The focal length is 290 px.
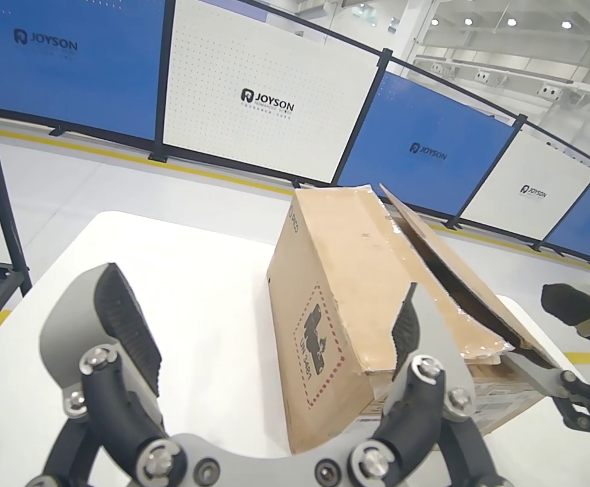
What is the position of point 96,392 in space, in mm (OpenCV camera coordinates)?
(-51, 39, 66)

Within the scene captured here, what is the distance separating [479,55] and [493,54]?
21.9 centimetres

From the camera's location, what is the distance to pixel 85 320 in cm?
7.9

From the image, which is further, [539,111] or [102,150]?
[539,111]

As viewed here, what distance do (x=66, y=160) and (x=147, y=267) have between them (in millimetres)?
2022

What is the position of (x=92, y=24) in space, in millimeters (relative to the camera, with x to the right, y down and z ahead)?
(-1287, -1401, 1753)

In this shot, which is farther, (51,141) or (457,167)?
(457,167)

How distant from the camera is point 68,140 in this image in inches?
81.06

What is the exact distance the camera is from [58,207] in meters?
1.416

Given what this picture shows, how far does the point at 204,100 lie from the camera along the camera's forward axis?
2136 millimetres

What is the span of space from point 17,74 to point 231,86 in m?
1.463

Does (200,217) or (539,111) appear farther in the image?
(539,111)

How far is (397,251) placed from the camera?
1.076ft

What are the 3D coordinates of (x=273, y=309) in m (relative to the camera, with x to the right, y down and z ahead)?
(-0.032, 0.101, 0.435)

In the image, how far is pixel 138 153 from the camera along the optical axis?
2.246 meters

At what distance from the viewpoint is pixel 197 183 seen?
215.9 cm

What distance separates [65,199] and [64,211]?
0.128 metres

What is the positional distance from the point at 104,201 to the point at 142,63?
1.035 metres

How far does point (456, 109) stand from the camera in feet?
8.152

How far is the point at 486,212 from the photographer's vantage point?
3.112m

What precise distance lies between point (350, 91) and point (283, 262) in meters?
2.233

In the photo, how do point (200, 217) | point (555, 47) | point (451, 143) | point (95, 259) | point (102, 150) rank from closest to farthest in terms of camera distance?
point (95, 259) < point (200, 217) < point (102, 150) < point (451, 143) < point (555, 47)

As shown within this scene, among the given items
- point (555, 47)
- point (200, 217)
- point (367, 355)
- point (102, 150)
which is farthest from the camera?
point (555, 47)
